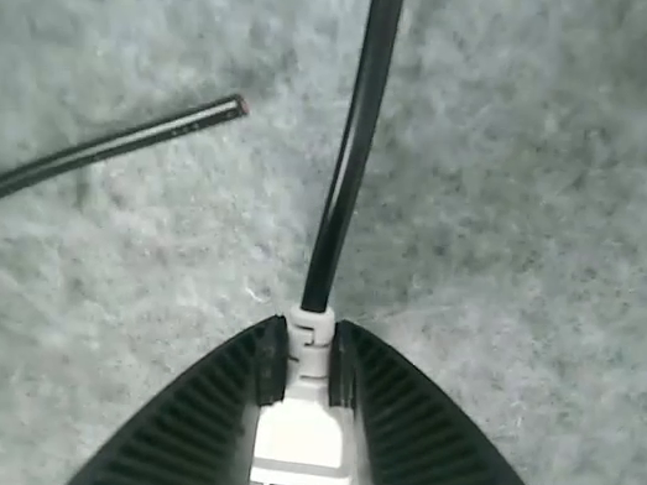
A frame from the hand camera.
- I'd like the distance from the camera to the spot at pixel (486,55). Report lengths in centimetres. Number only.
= 11.5
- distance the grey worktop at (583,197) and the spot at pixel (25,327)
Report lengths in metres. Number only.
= 0.136
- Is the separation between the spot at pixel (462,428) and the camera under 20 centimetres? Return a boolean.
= true
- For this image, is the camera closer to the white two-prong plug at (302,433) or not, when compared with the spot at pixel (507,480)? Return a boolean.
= false
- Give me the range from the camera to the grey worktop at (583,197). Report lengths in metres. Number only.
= 0.123
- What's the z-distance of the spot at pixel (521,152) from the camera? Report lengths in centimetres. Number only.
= 12.0
